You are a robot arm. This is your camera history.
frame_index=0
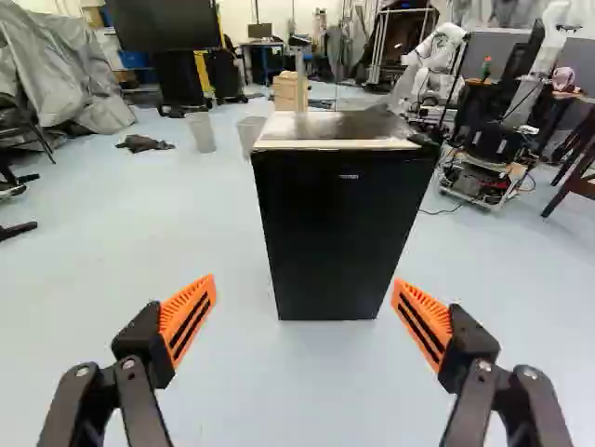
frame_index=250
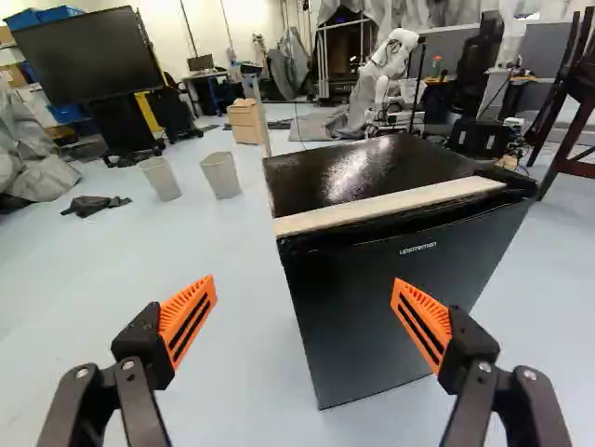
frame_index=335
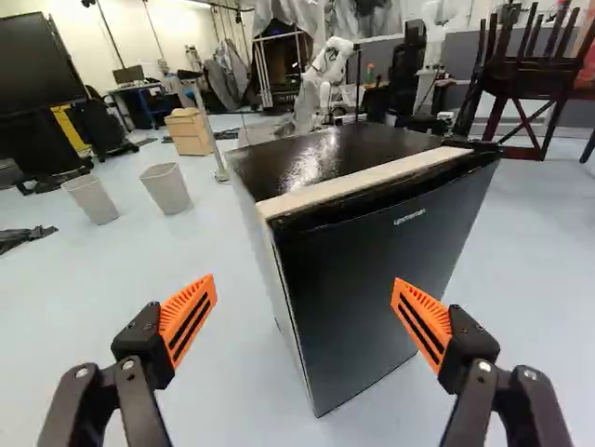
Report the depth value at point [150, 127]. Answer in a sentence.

The distance from the camera to point [150, 127] comes out to 554cm.

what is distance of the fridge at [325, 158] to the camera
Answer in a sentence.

The depth of the fridge at [325, 158] is 47cm.

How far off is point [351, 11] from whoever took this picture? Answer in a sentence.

The z-distance from the camera to point [351, 11] is 298cm.

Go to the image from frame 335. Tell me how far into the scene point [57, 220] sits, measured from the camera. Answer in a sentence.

The camera sees point [57, 220] at a depth of 210cm.

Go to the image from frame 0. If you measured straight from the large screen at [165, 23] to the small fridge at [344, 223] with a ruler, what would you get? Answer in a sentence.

Taking depth into account, the large screen at [165, 23] and the small fridge at [344, 223] are 426cm apart.

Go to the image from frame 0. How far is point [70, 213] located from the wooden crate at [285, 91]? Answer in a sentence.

Point [70, 213] and the wooden crate at [285, 91] sit about 299cm from each other.

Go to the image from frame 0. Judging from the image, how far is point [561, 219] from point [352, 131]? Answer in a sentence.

Measured in 3D, the distance from point [561, 219] to point [352, 131] is 207cm.

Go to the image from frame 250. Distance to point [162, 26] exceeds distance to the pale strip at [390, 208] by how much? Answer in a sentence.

Point [162, 26] sits deeper in the scene than the pale strip at [390, 208], by 448cm.

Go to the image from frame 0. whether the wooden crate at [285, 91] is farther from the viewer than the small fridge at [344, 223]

Yes

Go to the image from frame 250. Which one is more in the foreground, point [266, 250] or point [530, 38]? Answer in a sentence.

Between point [266, 250] and point [530, 38], the one that comes first in depth is point [266, 250].

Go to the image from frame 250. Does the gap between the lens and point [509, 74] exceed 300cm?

No

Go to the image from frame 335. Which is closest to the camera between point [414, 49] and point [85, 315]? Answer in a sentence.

Looking at point [414, 49] and point [85, 315], what sits nearer the lens is point [85, 315].

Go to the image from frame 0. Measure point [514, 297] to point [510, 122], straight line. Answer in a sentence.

Taking depth into account, point [514, 297] and point [510, 122] are 129cm apart.

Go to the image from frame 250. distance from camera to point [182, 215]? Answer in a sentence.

Point [182, 215] appears at a camera distance of 202cm.

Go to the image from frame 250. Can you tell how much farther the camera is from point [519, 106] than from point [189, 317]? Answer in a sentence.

Compared with point [189, 317], point [519, 106] is farther from the lens by 213cm.

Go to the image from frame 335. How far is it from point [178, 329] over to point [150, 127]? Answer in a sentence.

The 3D distance between point [178, 329] and point [150, 127] comes to 722cm.

